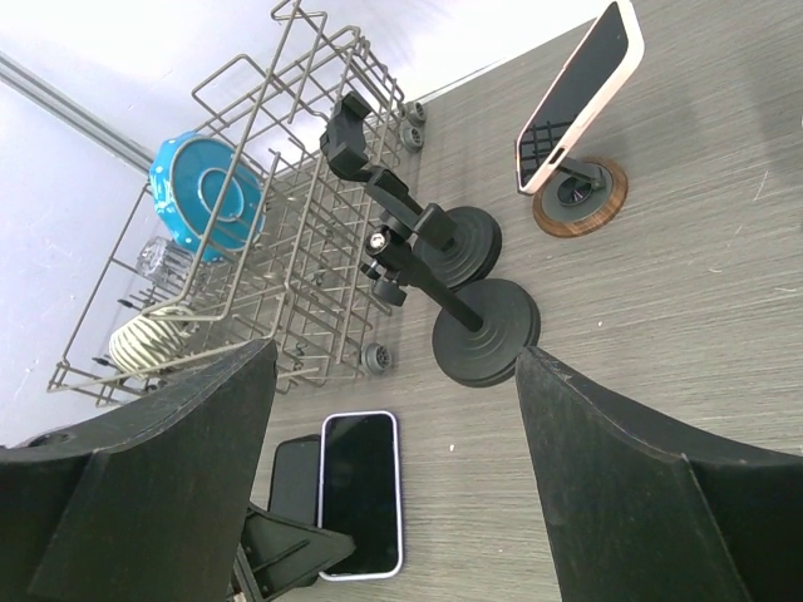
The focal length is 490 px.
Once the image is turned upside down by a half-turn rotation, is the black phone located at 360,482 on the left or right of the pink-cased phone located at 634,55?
right
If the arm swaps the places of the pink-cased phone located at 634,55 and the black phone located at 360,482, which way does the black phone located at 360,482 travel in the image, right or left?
right
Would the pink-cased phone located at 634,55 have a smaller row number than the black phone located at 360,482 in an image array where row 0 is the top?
yes
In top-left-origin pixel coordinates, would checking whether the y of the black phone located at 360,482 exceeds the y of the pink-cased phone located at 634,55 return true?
yes
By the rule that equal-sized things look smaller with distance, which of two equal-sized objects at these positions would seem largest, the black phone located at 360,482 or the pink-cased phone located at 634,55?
the pink-cased phone
